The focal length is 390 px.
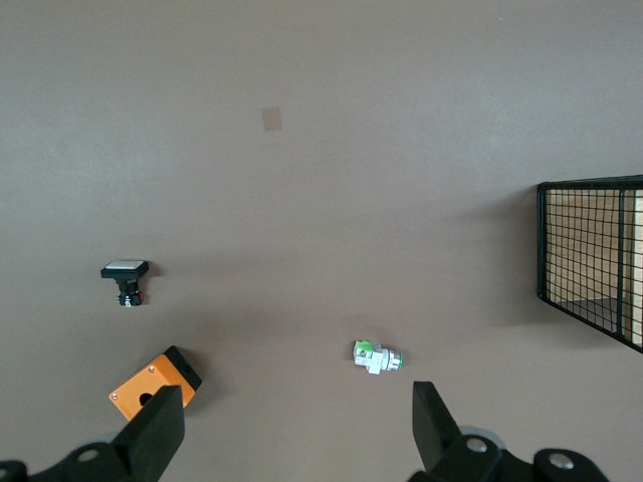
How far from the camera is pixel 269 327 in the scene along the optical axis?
1.799ft

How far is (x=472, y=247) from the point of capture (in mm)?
525

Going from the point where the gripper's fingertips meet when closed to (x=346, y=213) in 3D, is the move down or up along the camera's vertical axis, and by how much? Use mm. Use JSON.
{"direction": "up", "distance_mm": 105}

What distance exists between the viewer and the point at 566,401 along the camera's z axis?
55.7 centimetres

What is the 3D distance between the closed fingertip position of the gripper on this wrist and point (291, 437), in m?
0.47

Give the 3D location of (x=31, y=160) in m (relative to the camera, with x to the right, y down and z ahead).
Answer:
(-0.394, -0.115, 0.518)

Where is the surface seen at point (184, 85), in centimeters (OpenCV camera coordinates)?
(-18.1, -20.6, 49.9)

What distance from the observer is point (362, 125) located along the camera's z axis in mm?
502

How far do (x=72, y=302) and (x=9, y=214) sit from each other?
146 mm

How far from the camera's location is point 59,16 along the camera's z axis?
1.605 feet

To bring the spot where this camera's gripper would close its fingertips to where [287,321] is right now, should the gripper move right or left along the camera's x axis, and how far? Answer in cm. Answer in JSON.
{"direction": "left", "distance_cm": 4.1}

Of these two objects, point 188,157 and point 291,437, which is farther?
point 291,437

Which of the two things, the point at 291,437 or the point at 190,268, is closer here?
the point at 190,268

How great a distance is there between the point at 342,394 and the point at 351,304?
135 millimetres

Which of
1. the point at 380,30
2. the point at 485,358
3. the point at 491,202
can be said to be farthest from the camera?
the point at 485,358

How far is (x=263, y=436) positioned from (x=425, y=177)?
44.0 cm

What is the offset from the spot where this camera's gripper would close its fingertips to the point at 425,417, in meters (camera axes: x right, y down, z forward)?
(0.044, -0.005, -0.035)

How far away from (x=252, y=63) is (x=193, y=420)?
1.667 ft

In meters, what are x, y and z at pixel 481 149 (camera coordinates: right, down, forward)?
(0.204, -0.125, 0.505)

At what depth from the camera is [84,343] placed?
21.99 inches

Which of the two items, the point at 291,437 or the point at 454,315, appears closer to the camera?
the point at 454,315

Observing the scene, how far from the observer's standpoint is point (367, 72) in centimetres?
49.2

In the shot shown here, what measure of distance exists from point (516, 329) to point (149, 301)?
1.699 feet

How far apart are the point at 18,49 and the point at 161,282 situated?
34.8cm

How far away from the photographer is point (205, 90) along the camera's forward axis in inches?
19.66

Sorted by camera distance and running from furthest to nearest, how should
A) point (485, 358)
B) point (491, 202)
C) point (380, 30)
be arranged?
point (485, 358), point (491, 202), point (380, 30)

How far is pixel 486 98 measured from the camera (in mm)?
494
